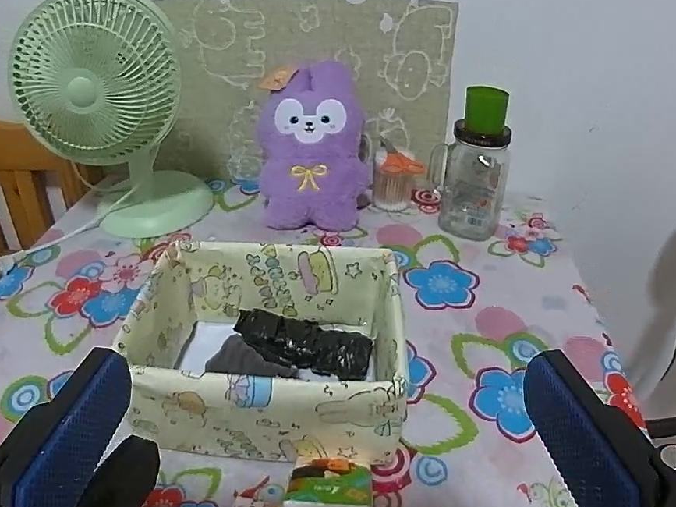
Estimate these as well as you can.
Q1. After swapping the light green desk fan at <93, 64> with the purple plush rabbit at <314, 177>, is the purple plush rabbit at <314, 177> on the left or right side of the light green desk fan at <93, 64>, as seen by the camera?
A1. Left.

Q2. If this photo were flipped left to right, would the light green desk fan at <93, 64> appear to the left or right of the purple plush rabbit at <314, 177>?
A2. Right.

